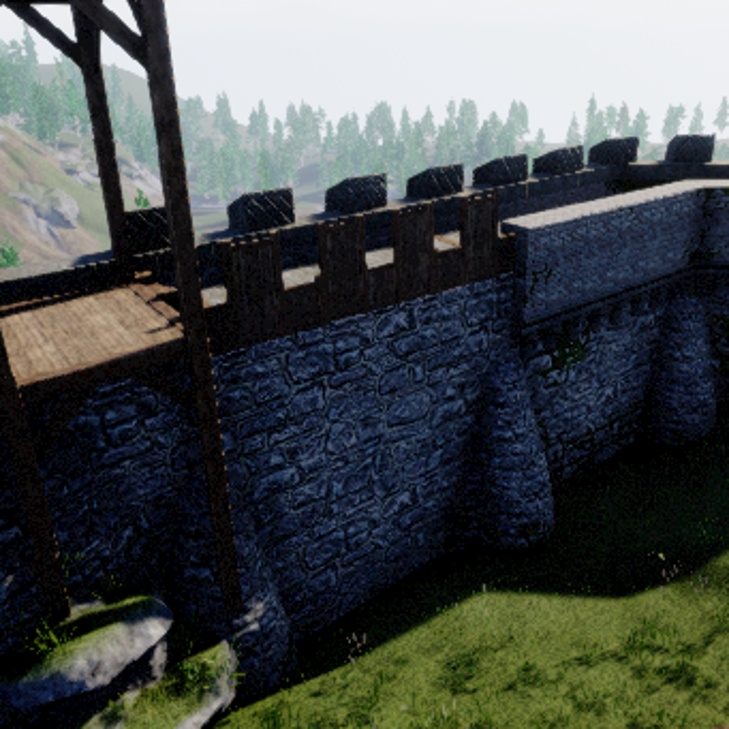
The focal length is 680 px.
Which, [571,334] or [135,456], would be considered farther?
[571,334]

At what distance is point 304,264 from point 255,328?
472 cm

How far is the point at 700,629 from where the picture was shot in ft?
50.5

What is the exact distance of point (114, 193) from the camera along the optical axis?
46.0ft

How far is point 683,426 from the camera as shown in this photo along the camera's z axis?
22.7 meters

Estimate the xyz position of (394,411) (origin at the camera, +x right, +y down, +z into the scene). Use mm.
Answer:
(776, 1077, 16866)

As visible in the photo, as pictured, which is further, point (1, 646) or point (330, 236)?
point (330, 236)

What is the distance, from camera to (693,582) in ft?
55.3

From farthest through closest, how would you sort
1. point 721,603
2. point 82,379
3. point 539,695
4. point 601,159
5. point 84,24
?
point 601,159
point 721,603
point 539,695
point 84,24
point 82,379

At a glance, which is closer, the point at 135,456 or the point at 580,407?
the point at 135,456

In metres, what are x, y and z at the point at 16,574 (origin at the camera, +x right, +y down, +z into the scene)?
(-5.67, 3.36, 11.90)

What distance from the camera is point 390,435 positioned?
55.9 ft

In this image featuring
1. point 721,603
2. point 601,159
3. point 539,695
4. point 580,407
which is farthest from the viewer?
point 601,159

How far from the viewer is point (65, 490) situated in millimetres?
12508

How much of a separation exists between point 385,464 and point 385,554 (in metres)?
2.71

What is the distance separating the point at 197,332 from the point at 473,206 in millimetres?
7589

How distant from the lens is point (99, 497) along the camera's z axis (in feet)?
42.9

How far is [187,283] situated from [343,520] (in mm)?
8028

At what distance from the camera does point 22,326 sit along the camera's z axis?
42.5 feet

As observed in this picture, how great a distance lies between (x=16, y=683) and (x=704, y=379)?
20557mm

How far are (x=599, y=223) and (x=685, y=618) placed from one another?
1000cm

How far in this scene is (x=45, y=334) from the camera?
12514mm

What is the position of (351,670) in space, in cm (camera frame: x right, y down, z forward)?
(-23, 659, 1564)
